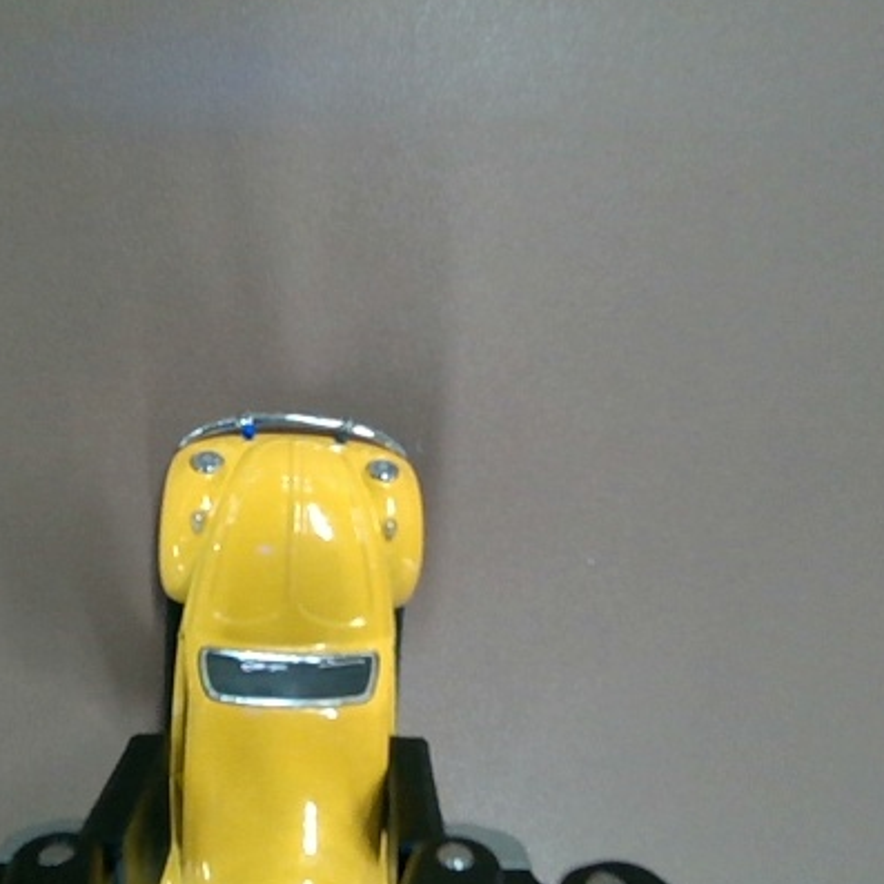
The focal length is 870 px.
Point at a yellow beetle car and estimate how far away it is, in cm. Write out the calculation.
Pixel: (292, 513)
Edge pixels: (172, 698), (395, 698)
Span in pixels = 395 − 172 = 223 px
Real span ≈ 3.8 cm
Depth = focal length × real span / span in pixels = 870 × 3.8 / 223 = 14.8 cm
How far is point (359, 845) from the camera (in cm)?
14.4
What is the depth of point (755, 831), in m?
0.182
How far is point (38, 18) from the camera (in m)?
0.150
